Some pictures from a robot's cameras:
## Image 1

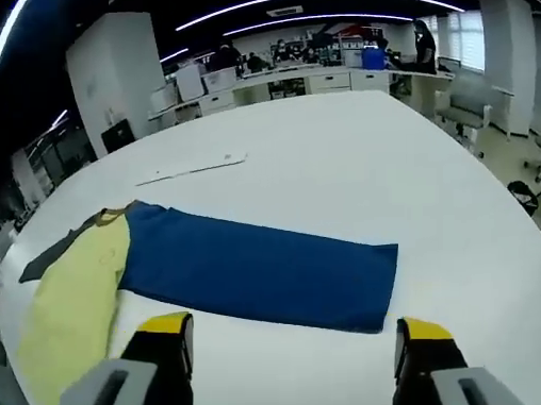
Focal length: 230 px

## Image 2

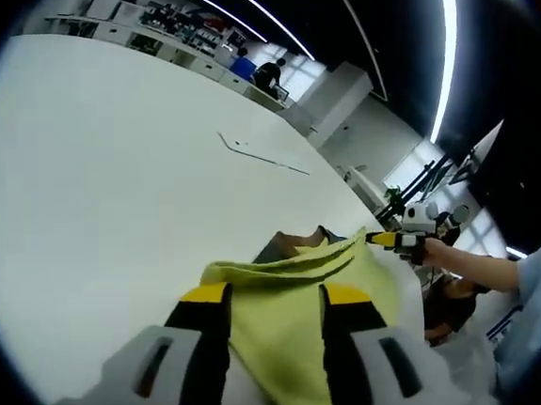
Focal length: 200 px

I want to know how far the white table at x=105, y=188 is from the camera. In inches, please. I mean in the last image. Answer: 5.0
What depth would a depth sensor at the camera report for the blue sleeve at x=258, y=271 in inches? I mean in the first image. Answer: 8.3
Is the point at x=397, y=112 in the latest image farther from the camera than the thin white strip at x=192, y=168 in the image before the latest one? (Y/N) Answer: Y
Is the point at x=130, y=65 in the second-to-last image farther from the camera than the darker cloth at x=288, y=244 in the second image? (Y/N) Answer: Y
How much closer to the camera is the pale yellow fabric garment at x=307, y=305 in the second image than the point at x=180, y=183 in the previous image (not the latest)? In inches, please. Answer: 9.6
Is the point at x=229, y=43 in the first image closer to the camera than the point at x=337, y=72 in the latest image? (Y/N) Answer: N
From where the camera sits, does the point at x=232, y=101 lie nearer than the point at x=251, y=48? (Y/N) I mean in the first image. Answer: Y
